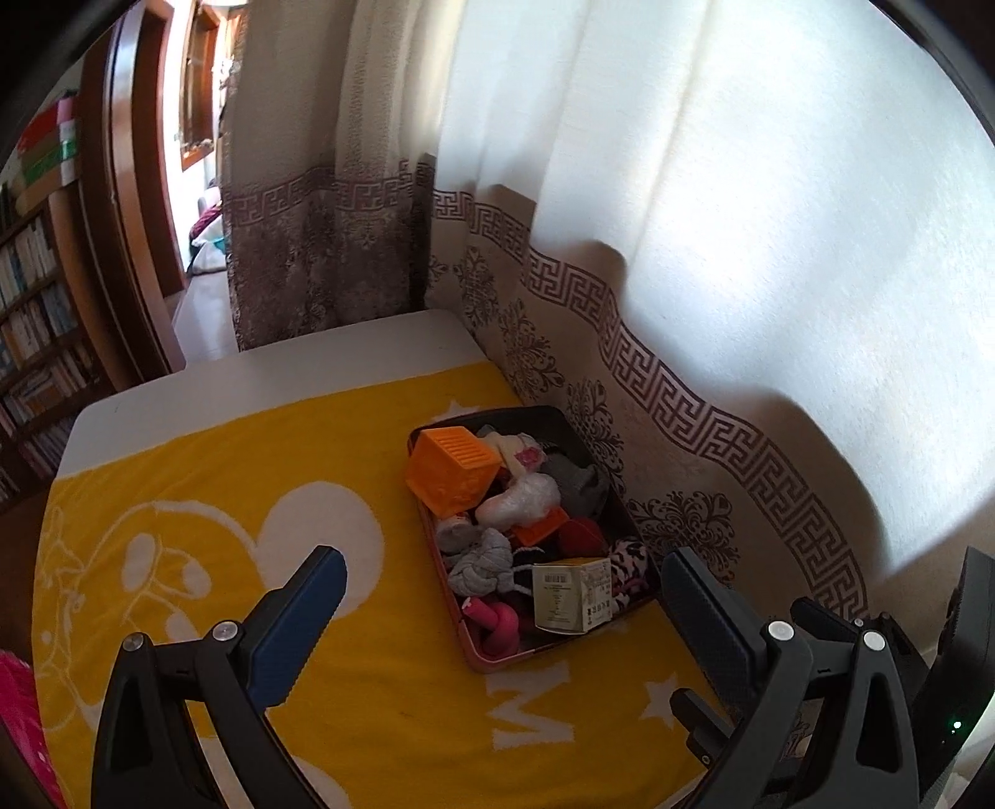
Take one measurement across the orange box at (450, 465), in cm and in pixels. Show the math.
True span ≈ 7.2 cm
Edges: (424, 503), (473, 435)
Span in pixels = √((473 - 424)² + (503 - 435)²) = 84 px
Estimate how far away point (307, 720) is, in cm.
22.3
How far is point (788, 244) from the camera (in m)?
0.156
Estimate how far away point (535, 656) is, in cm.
29.8
